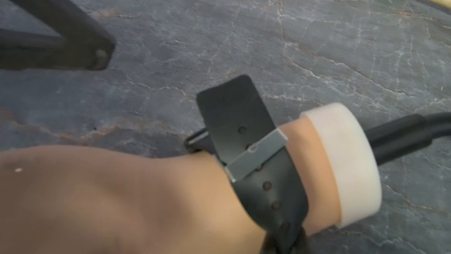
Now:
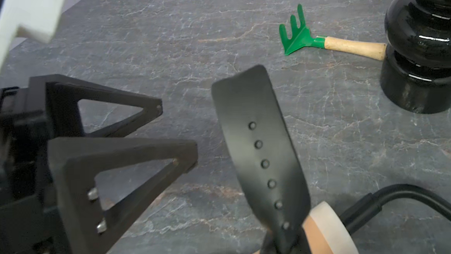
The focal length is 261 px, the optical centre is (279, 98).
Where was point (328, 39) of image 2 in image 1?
out of view
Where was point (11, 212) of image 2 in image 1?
out of view
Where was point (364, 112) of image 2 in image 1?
out of view
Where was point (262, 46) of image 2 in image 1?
out of view
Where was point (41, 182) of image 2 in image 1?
out of view
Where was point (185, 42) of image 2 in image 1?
out of view
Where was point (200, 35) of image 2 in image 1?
out of view
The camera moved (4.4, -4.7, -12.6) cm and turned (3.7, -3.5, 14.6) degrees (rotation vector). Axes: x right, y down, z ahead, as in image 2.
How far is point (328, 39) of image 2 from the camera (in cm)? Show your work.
Same point in image 1: out of view, so can't triangulate
Estimated depth: about 39.1 cm
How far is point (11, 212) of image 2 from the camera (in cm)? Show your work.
Same point in image 1: out of view, so can't triangulate
Estimated depth: about 11.9 cm
